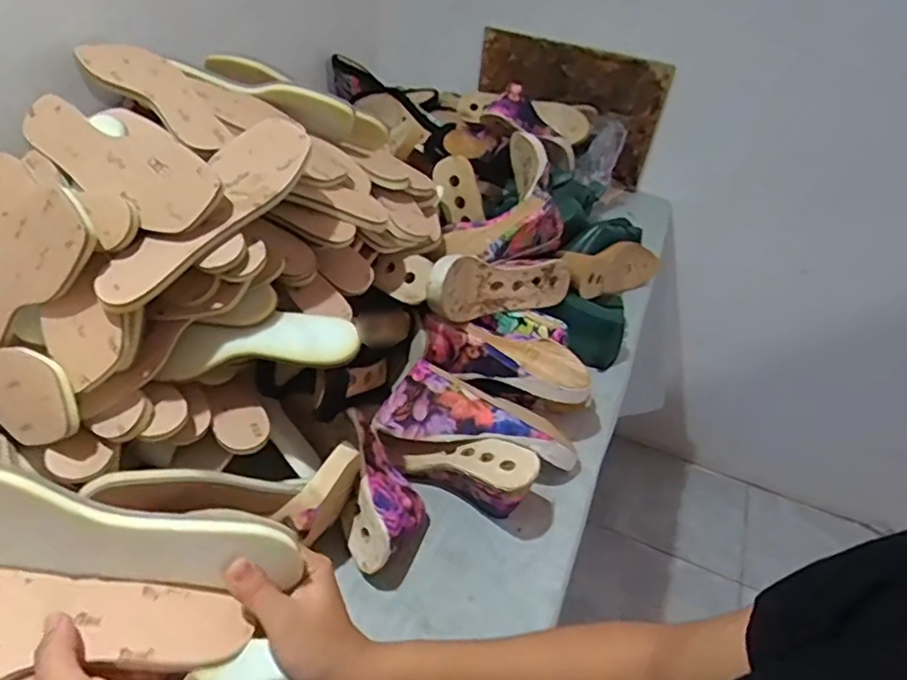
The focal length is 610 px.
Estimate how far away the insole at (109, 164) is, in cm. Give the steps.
Edge pixels: (37, 99), (206, 214)
Real span ~ 18.7 cm
Span in pixels = sqrt((206 - 37)**2 + (214 - 99)**2) = 204 px
Depth = focal length * real span / span in pixels = 610 * 18.7 / 204 = 55.9 cm
